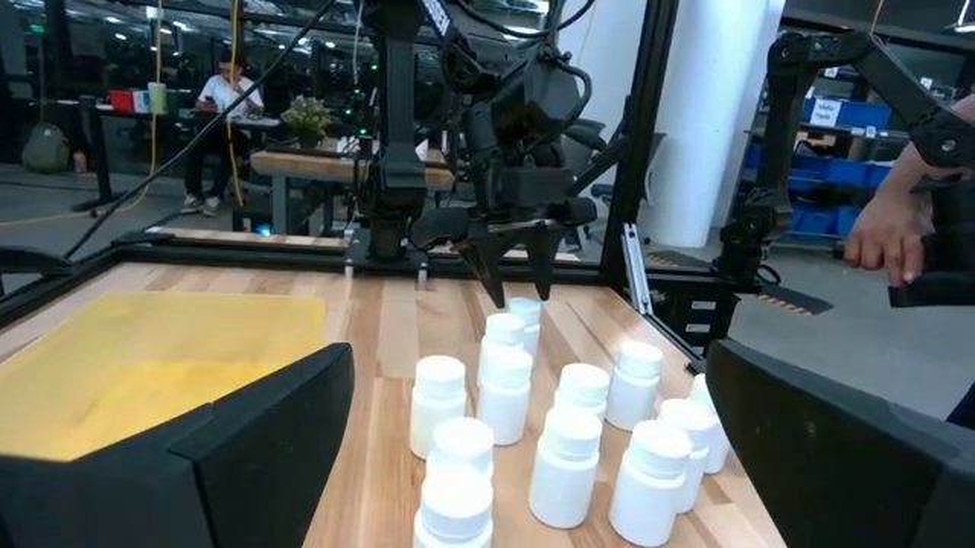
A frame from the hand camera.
What lateral correction lines the TCP up with the bottle near 567,455? Roughly is fine.
Right 4cm.
How far must the jaws travel forward to reach the level of the bottle near 567,455? Roughly is fine.
~15cm.
